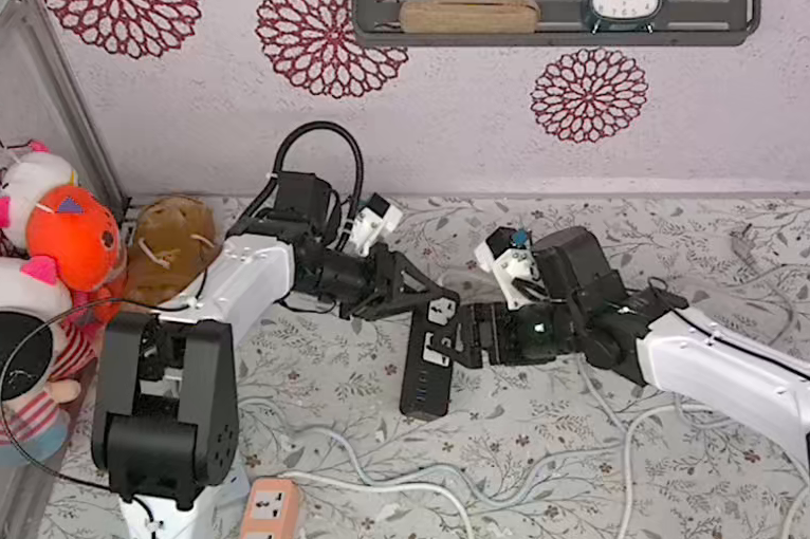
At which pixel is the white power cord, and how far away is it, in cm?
(459, 499), 92.1 cm
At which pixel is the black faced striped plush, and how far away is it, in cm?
(13, 377), 79.6 cm
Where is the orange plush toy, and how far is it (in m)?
(75, 242), 0.921 m
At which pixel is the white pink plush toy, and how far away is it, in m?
(36, 174), 0.971 m
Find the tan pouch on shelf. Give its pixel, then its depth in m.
(424, 13), 0.901 m
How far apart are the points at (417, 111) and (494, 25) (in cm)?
27.5
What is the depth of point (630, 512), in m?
0.905
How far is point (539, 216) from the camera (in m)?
1.226
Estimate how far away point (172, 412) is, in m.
0.591
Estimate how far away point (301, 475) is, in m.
0.943
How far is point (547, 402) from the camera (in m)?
1.014
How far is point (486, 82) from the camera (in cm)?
112.8
